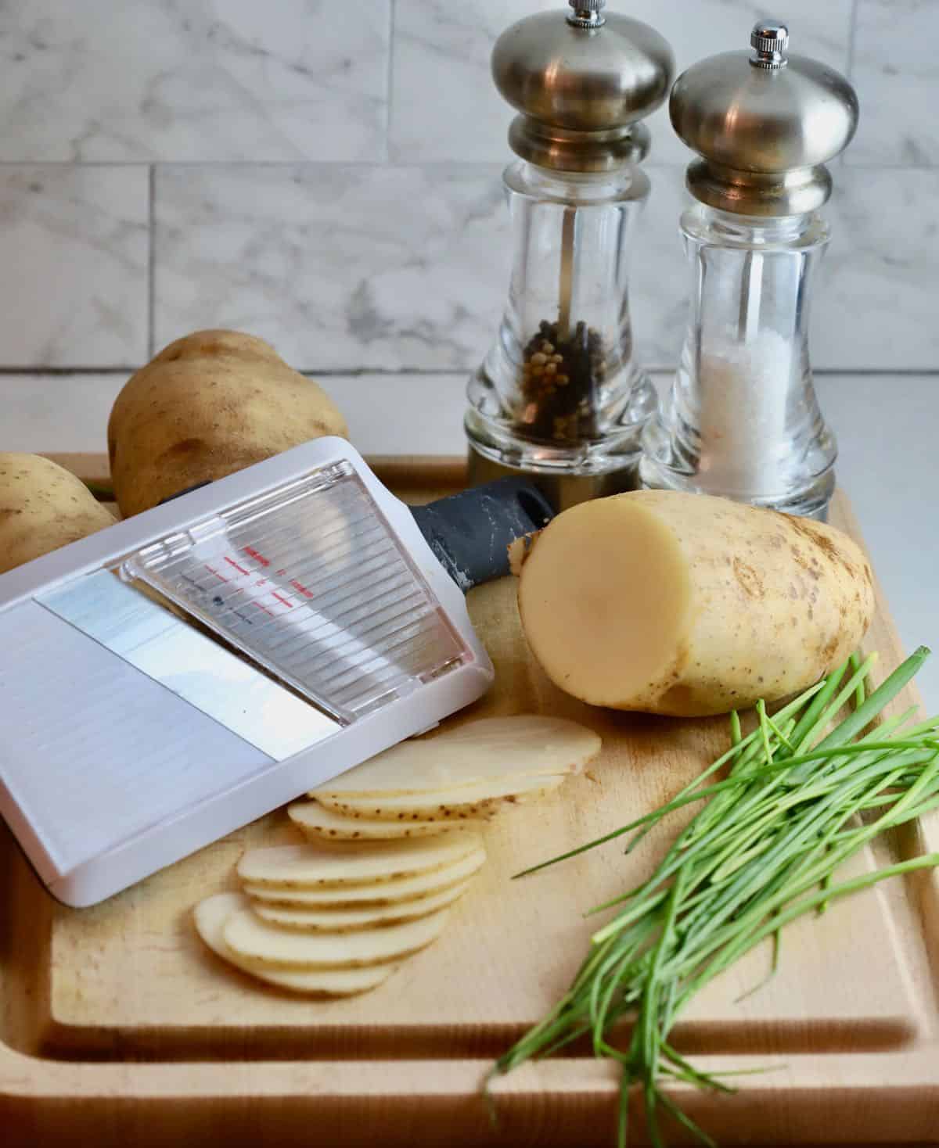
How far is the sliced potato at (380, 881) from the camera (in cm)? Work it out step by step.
Endpoints: (244, 891), (485, 859)
Actual size ≈ 7.0 cm
Size in pixels = √((485 − 244)² + (891 − 859)²) = 243 px
Focal length ≈ 2770 px
Depth = focal length × actual size / size in pixels = 2770 × 7.0 / 243 = 79.8 cm
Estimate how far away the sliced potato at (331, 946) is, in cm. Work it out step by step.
Endpoints: (221, 935), (436, 938)
Actual size ≈ 6.1 cm
Size in pixels = √((436 − 221)² + (938 − 935)²) = 215 px
Depth = focal length × actual size / size in pixels = 2770 × 6.1 / 215 = 78.6 cm
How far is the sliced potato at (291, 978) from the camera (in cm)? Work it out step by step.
Endpoints: (194, 908), (376, 986)
Actual size ≈ 5.6 cm
Size in pixels = √((376 − 194)² + (986 − 908)²) = 198 px
Depth = focal length × actual size / size in pixels = 2770 × 5.6 / 198 = 78.3 cm
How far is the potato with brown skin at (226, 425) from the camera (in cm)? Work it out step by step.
Endpoints: (110, 478), (329, 396)
Actual size ≈ 8.1 cm
Size in pixels = √((329 − 110)² + (478 − 396)²) = 234 px
Depth = focal length × actual size / size in pixels = 2770 × 8.1 / 234 = 95.9 cm
